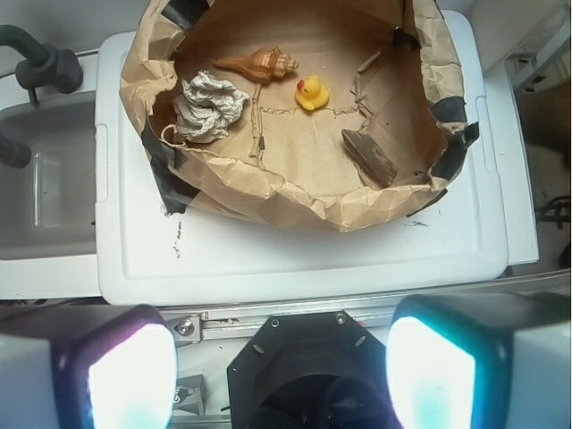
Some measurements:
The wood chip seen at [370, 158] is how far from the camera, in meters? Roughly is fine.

0.27 m

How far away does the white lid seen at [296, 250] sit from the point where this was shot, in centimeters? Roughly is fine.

30 cm

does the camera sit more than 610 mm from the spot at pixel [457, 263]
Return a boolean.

false

